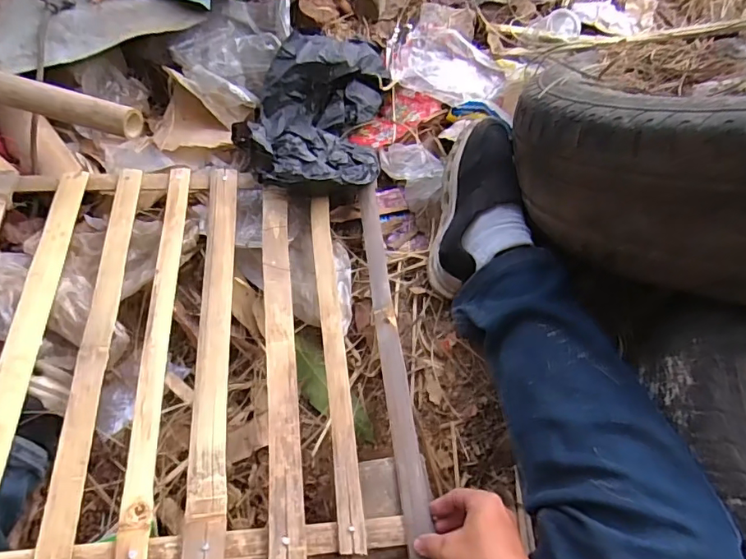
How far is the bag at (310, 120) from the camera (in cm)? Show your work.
Endpoints: (311, 34), (312, 189)
Real span ~ 25.1 cm
Apparent span = sqrt((312 - 311)**2 + (189 - 34)**2) = 155 px
Focal length ~ 510 px
Distance = focal length * real span / apparent span = 510 * 25.1 / 155 = 82.6 cm
